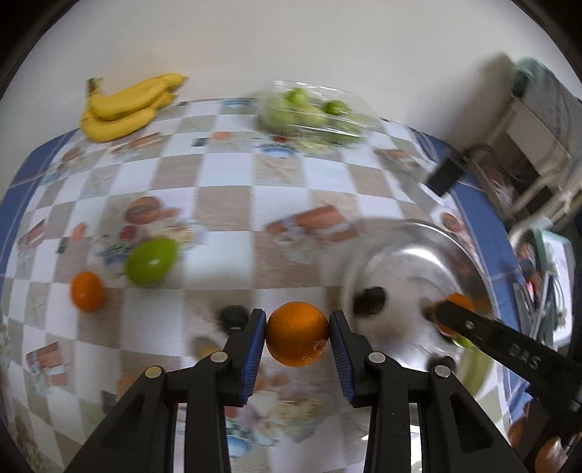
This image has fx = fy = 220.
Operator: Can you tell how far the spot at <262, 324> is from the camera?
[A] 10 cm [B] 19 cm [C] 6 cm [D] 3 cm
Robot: [A] 10 cm
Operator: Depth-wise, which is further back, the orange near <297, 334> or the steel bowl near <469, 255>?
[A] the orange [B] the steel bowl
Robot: [B] the steel bowl
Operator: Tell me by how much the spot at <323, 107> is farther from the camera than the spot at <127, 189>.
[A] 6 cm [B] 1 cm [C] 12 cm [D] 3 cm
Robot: [C] 12 cm
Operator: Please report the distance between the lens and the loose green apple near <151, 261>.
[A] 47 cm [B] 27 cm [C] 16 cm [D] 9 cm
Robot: [C] 16 cm
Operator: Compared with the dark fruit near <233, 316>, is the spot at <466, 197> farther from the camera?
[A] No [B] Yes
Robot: [B] Yes
